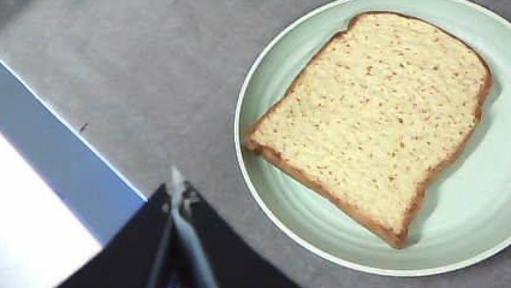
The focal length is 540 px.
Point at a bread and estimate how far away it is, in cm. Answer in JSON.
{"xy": [381, 109], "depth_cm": 35.5}
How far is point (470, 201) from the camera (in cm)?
33.1
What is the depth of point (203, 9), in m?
0.47
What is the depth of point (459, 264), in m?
0.31
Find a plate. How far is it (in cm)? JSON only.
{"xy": [488, 197], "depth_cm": 32.8}
